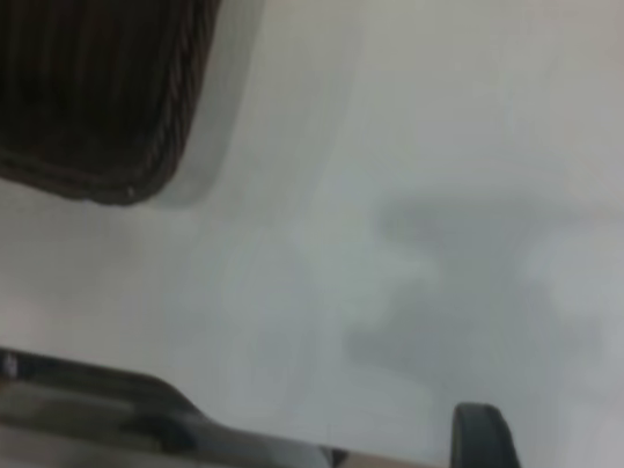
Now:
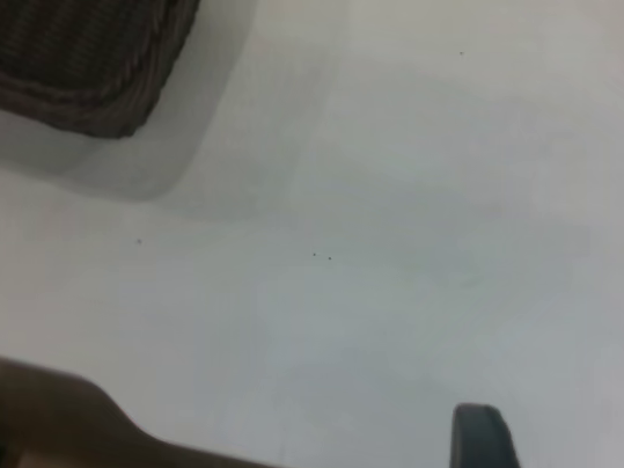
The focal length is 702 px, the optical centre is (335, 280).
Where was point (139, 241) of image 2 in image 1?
[185, 249]
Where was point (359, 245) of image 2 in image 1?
[390, 241]
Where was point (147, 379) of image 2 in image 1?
[210, 377]
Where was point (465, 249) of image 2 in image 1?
[493, 240]
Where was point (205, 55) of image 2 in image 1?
[223, 35]
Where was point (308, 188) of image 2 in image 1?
[339, 184]
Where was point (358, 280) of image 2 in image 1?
[390, 278]
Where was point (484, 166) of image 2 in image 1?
[516, 148]
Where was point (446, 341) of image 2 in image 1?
[472, 331]
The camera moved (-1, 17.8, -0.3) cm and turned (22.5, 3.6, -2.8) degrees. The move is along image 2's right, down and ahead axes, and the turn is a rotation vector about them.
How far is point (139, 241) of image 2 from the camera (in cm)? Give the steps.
Match in image 1: (185, 249)
Lens distortion: small
Without the rotation = (185, 249) rotated by (-22.5, -3.6, 2.8) degrees = (122, 528)
Disparity in y = 528 - 241 = 287 px
Pixels from centre = 528 - 280 = 248 px
Depth = (focal length * move down - pixels from centre * move ahead) / disparity = (702 * 17.8 - 248 * (-0.3)) / 287 = (12495.6 - (-74.4)) / 287 = 12570 / 287 = 43.8 cm
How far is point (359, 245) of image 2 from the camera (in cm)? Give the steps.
Match in image 1: (390, 241)
Lens distortion: small
Without the rotation = (390, 241) rotated by (-22.5, -3.6, 2.8) degrees = (342, 528)
Disparity in y = 528 - 245 = 283 px
Pixels from centre = 528 - 280 = 248 px
Depth = (focal length * move down - pixels from centre * move ahead) / disparity = (702 * 17.8 - 248 * (-0.3)) / 283 = (12495.6 - (-74.4)) / 283 = 12570 / 283 = 44.4 cm
